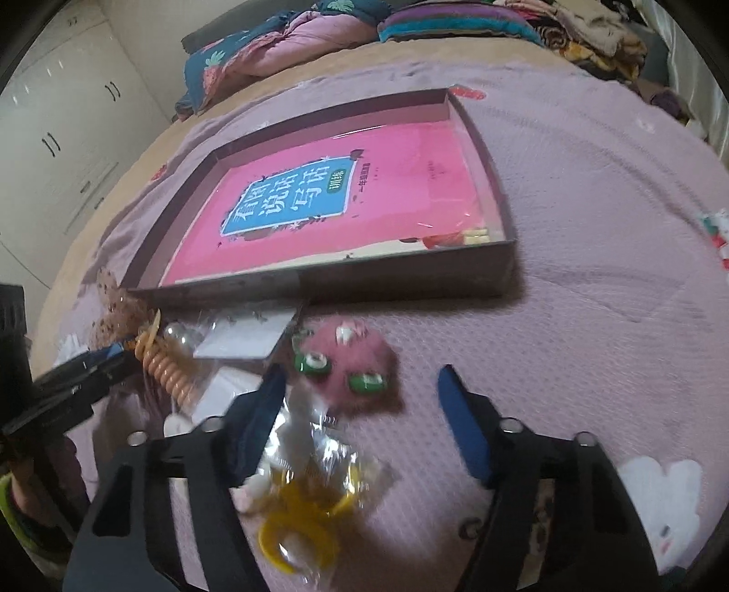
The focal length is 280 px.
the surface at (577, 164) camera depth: 16.0 centimetres.
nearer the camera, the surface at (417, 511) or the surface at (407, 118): The surface at (417, 511).
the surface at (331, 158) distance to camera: 24.7 centimetres.
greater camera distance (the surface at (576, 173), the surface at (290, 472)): The surface at (576, 173).
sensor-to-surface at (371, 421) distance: 12.1 centimetres.
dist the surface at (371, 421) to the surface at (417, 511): 4.9 centimetres.
